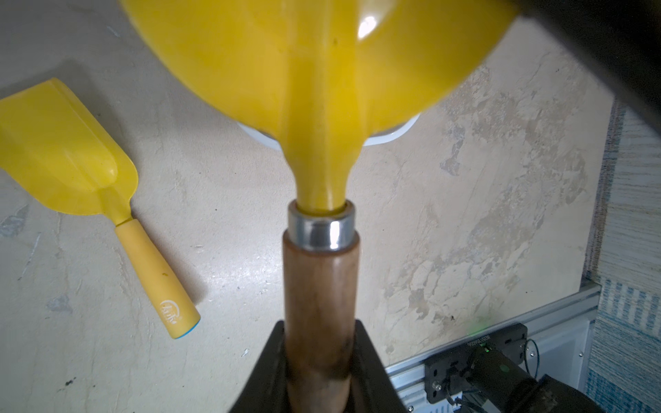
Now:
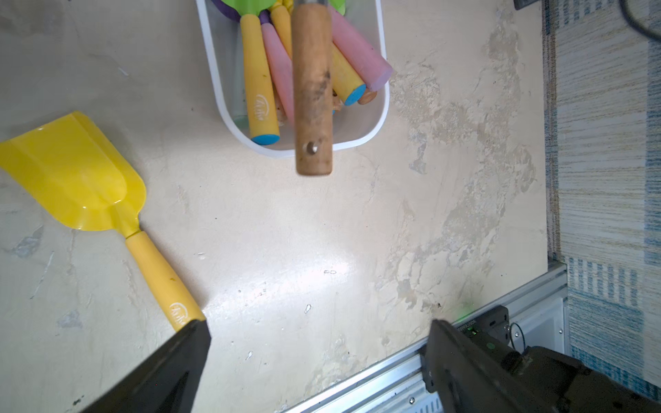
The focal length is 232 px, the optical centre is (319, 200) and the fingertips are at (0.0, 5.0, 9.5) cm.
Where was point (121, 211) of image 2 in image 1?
[111, 196]
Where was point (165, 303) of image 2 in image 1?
[155, 299]
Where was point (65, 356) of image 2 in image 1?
[55, 338]
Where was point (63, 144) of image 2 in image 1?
[41, 116]
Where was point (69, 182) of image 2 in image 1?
[51, 160]
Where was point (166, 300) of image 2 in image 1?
[157, 296]
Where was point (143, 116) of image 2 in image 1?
[136, 87]
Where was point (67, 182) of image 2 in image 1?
[49, 160]
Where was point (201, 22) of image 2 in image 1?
out of view
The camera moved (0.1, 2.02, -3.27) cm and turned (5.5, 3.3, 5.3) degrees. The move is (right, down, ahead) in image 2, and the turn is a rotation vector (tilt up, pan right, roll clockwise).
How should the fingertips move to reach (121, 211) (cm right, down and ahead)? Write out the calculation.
Same point in image 1: (111, 196)
Lens distortion: small
Corrected for the turn = (111, 196) rotated by (-5.5, -3.3, -5.3) degrees = (86, 240)
Shift in x = 86 − 121 = -35 px
Pixels from centre = 86 − 319 = -233 px
Depth = (focal length × move right − pixels from centre × move ahead) / shift = (232 × 0.1 − (-233) × (-3.27)) / (-35) = (23.2 − 761.91) / (-35) = -738.71 / (-35) = 21.1 cm
Right of the camera = (x − centre x) × depth / focal length = (121 − 319) × 21.1 / 232 = -18.0 cm
Down from the camera = (y − centre y) × depth / focal length = (211 − 200) × 21.1 / 232 = 1.0 cm
From the fingertips = (right, down, depth) − fingertips = (-18.0, 1.0, 21.1) − (0.0, 5.0, 9.5) = (-18.0, -4.0, 11.6) cm
If I closed now, would that point be between the fingertips? no
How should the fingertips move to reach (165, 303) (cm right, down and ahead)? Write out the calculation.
Same point in image 1: (155, 299)
Lens distortion: small
Corrected for the turn = (155, 299) rotated by (-5.5, -3.3, -5.3) degrees = (137, 349)
Shift in y = 349 − 303 = 46 px
Pixels from centre = 349 − 200 = 149 px
Depth = (focal length × move down − pixels from centre × move ahead) / shift = (232 × 2.02 − 149 × (-3.27)) / 46 = (468.64 − (-487.23)) / 46 = 955.87 / 46 = 20.8 cm
Right of the camera ≈ -13.9 cm
Down from the camera ≈ 8.7 cm
From the fingertips = (right, down, depth) − fingertips = (-13.9, 8.7, 20.8) − (0.0, 5.0, 9.5) = (-13.9, 3.7, 11.3) cm
If I closed now, would that point be between the fingertips? no
